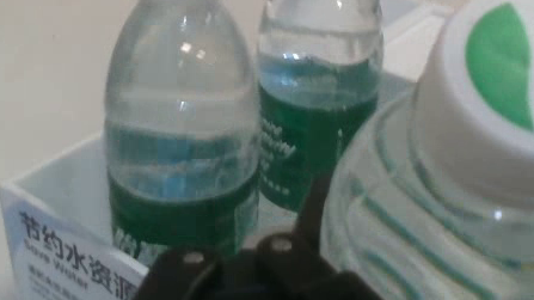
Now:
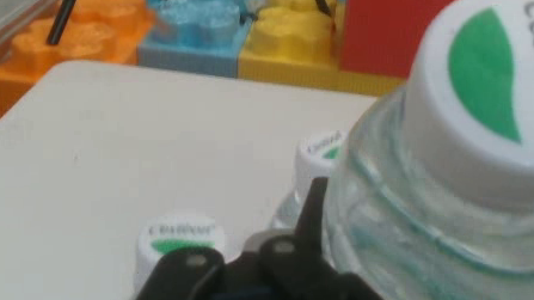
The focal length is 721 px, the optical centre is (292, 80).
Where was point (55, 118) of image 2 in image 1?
[27, 4]
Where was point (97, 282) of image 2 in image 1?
[86, 136]
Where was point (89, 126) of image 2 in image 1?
[63, 9]
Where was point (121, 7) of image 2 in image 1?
out of view
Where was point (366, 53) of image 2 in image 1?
out of view
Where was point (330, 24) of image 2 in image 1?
out of view
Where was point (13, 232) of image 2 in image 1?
out of view
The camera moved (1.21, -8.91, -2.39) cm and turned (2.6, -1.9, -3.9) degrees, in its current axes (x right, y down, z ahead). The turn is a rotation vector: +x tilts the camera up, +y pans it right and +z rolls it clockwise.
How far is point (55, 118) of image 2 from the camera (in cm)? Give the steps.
Match in image 1: (27, 4)
Lens distortion: small
Corrected for the turn = (27, 4) rotated by (-2.6, 1.9, 3.9) degrees = (59, 21)
Parallax in y = 21 - 118 = -97 px
Pixels from centre = 21 - 80 = -59 px
Depth = (focal length * move down - pixels from centre * move ahead) / parallax = (721 * (-8.91) - (-59) * (-2.39)) / (-97) = (-6424.11 - 141.01) / (-97) = -6565.12 / (-97) = 67.7 cm
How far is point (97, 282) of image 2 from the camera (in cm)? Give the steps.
Match in image 1: (86, 136)
Lens distortion: small
Corrected for the turn = (86, 136) rotated by (-2.6, 1.9, 3.9) degrees = (106, 155)
Parallax in y = 155 - 282 = -127 px
Pixels from centre = 155 - 80 = 75 px
Depth = (focal length * move down - pixels from centre * move ahead) / parallax = (721 * (-8.91) - 75 * (-2.39)) / (-127) = (-6424.11 - (-179.25)) / (-127) = -6244.86 / (-127) = 49.2 cm
